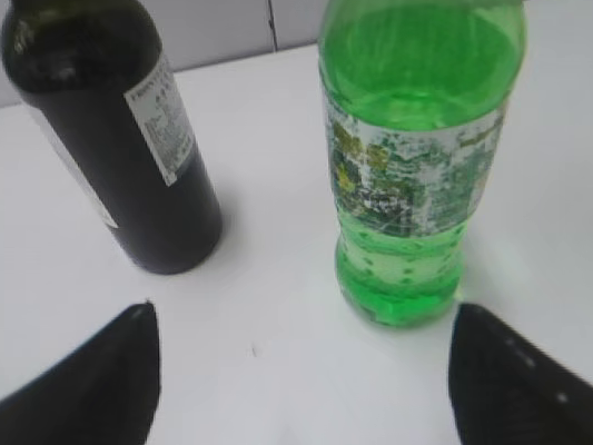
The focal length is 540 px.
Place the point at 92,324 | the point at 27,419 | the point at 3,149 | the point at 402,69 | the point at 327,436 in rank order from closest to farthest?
the point at 27,419
the point at 402,69
the point at 327,436
the point at 92,324
the point at 3,149

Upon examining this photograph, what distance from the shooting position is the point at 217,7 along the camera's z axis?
0.37m

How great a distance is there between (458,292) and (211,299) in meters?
0.12

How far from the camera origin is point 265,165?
31.8 centimetres

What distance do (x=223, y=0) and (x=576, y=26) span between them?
24.0 centimetres

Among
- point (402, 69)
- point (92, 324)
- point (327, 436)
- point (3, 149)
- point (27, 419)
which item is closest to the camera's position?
point (27, 419)

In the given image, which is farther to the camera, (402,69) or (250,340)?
(250,340)

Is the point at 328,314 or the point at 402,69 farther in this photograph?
the point at 328,314

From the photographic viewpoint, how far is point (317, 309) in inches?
10.35

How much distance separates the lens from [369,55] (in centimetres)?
15.4

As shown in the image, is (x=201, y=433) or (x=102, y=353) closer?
(x=102, y=353)

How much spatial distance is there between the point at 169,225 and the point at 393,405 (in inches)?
5.07

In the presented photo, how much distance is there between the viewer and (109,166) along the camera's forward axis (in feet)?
0.74

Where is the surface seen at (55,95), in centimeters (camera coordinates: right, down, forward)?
(-8.7, -4.6, 19.6)

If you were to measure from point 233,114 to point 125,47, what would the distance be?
0.15m

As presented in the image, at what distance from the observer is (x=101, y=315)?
0.27 metres

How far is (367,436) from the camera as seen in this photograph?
0.754 feet

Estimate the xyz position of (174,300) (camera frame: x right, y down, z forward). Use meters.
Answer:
(-0.061, 0.039, 0.272)

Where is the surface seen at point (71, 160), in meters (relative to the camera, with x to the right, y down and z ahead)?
(-0.094, -0.026, 0.228)

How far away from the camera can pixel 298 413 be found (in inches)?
9.33

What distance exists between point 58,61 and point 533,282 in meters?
0.23

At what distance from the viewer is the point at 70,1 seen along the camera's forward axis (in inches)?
7.49

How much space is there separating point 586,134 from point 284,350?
0.693 feet
